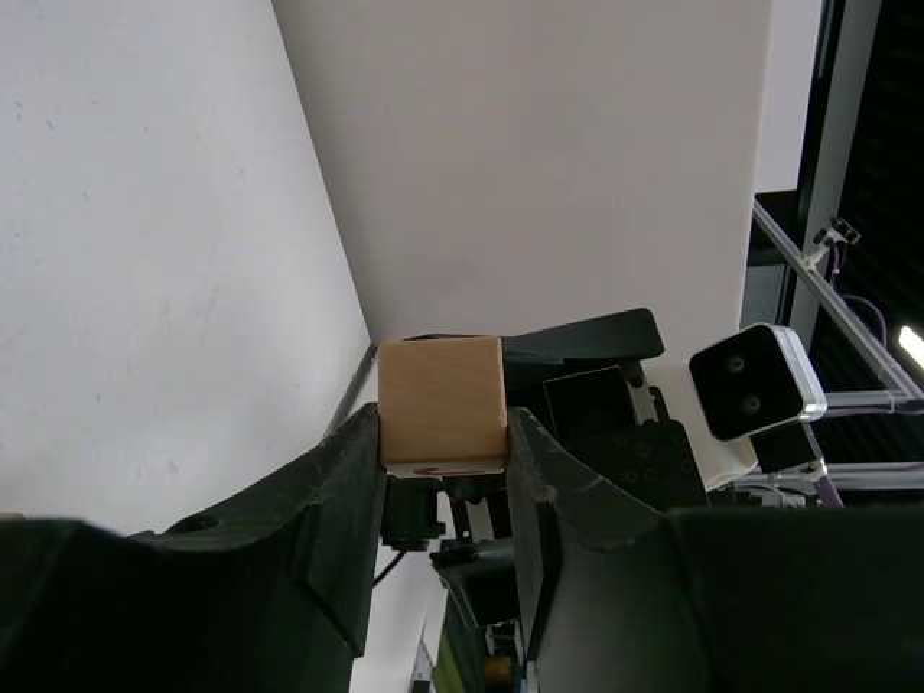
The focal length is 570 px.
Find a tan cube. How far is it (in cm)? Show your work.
Position in the image: (441, 386)
Endpoints: (381, 410), (505, 404)
Size in pixels = sqrt((505 - 381)^2 + (410 - 404)^2) = 124 px
Actual size: about 2.9 cm
Depth = focal length * actual size / size in pixels = 570 * 2.9 / 124 = 13.3 cm
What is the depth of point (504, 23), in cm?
64.3
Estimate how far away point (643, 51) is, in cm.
64.6
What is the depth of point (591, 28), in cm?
63.7
